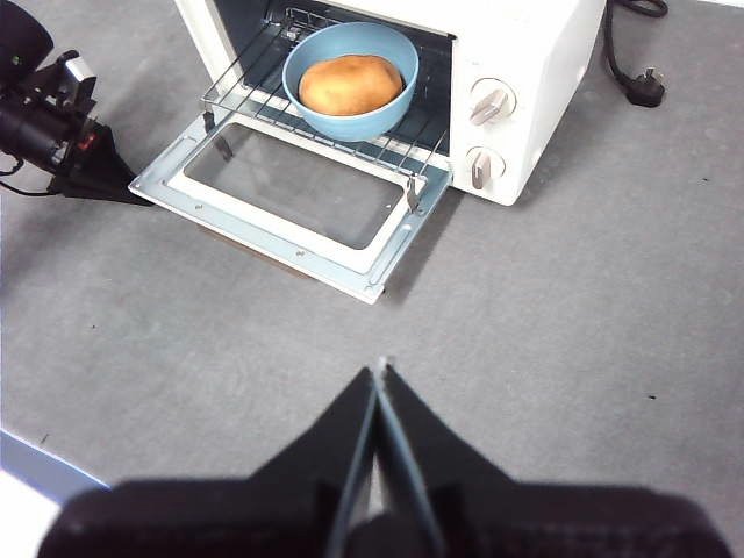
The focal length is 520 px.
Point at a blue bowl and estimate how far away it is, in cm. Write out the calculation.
Position in the image: (360, 37)
Edges: (350, 23), (350, 141)
Size in the image = 141 − 23 = 118 px
Actual size ≈ 10.9 cm
Depth = focal length × actual size / size in the image = 520 × 10.9 / 118 = 48.0 cm
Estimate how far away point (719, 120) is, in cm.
57.7
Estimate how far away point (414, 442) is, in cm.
9.1
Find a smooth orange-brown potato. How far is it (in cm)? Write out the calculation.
Position in the image: (352, 84)
Edges: (300, 85), (401, 85)
Size in the image = 401 − 300 = 101 px
Actual size ≈ 9.0 cm
Depth = focal length × actual size / size in the image = 520 × 9.0 / 101 = 46.3 cm
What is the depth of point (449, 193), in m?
0.56
